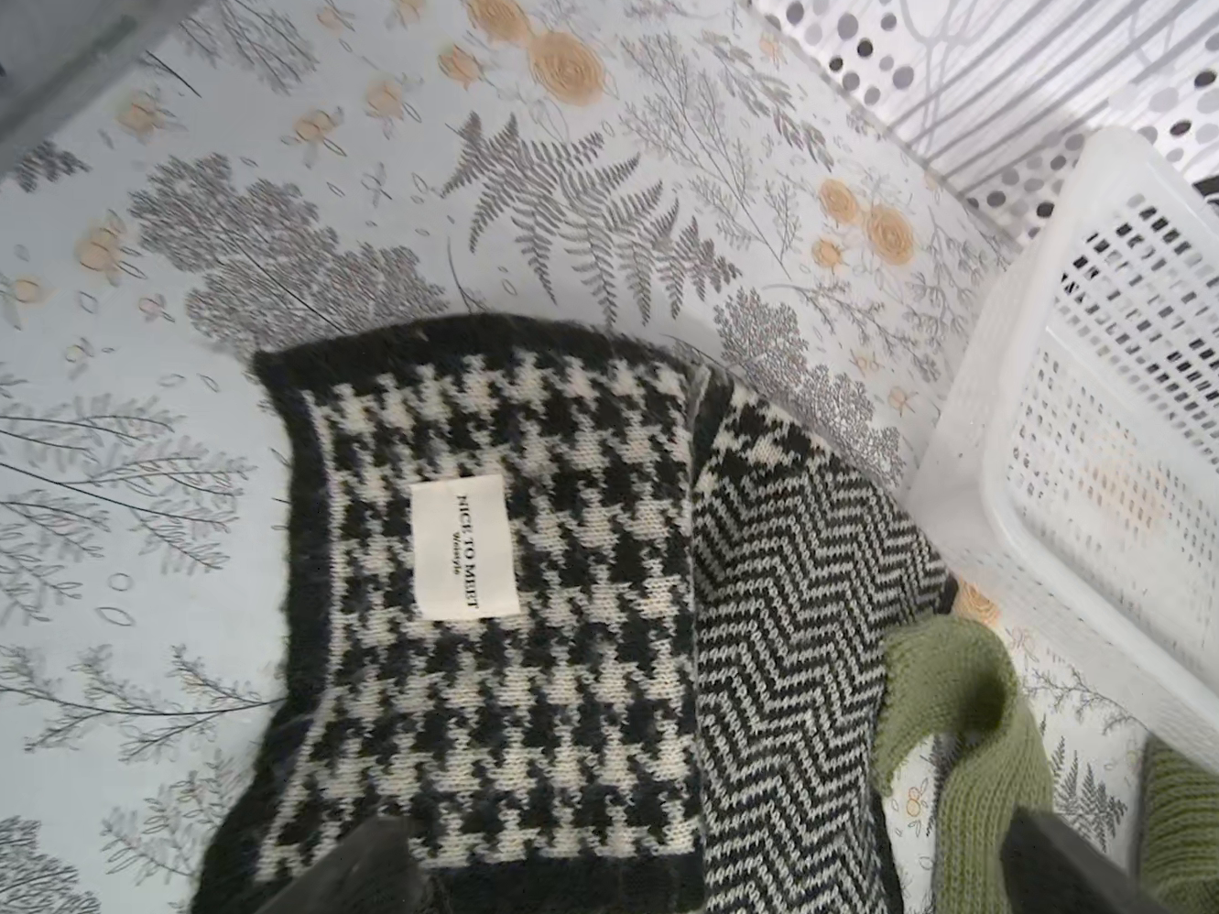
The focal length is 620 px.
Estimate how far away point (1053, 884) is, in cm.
8.1
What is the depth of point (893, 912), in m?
0.280
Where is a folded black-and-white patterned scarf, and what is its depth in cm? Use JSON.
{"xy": [569, 698], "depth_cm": 21.8}
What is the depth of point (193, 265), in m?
0.254
